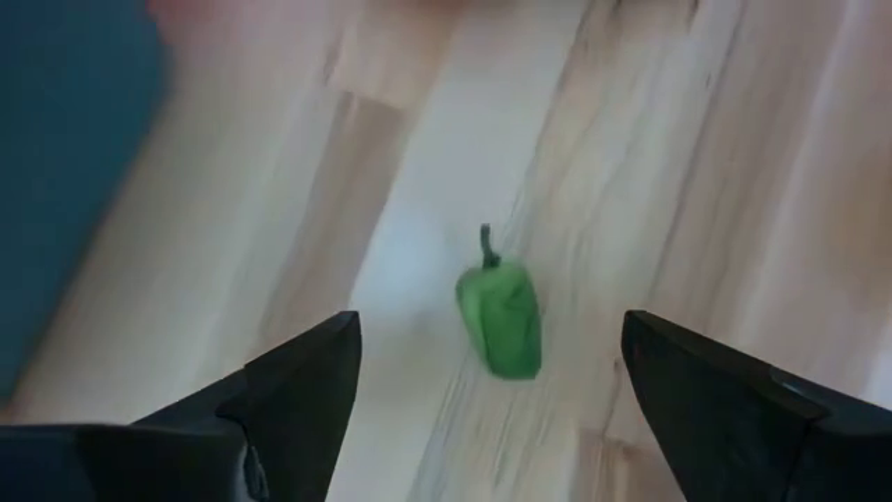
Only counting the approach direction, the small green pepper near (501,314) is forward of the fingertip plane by 0.027 m.
